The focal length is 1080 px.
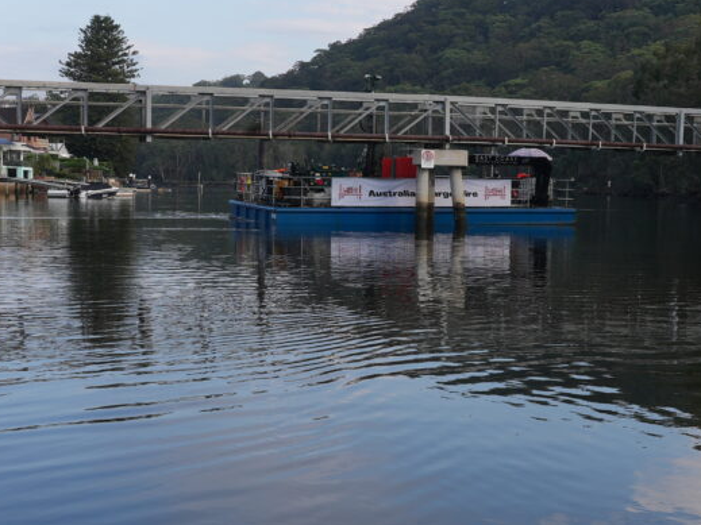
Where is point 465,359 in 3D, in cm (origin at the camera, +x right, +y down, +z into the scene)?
(208, 176, 1935)

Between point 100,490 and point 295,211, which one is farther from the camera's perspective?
point 295,211

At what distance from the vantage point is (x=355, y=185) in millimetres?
71403

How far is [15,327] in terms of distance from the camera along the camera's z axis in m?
22.9

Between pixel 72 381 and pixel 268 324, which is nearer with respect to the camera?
pixel 72 381

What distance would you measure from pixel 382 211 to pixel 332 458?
57.6 meters

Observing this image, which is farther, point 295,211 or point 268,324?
point 295,211

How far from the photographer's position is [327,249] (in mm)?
49183

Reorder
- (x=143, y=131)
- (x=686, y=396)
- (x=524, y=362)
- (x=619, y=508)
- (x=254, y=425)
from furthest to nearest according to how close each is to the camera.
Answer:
(x=143, y=131)
(x=524, y=362)
(x=686, y=396)
(x=254, y=425)
(x=619, y=508)

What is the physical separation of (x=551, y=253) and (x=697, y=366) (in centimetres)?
2981

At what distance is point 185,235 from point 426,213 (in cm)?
1622

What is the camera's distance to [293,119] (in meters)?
72.4

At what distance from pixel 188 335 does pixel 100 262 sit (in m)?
20.3

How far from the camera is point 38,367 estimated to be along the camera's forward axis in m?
18.0

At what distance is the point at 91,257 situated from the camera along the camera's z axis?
144 feet

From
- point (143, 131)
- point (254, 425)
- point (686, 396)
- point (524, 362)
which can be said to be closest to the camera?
point (254, 425)

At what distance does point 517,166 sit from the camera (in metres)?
78.2

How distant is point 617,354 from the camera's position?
2013cm

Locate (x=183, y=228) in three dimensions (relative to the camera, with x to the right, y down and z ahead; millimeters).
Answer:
(-10381, -2068, 68264)

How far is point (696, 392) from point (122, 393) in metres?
8.75

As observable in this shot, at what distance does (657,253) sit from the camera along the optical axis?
49877mm

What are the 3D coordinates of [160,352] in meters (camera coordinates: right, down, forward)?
(-3.43, 1.64, 19.67)

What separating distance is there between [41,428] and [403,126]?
6329 cm
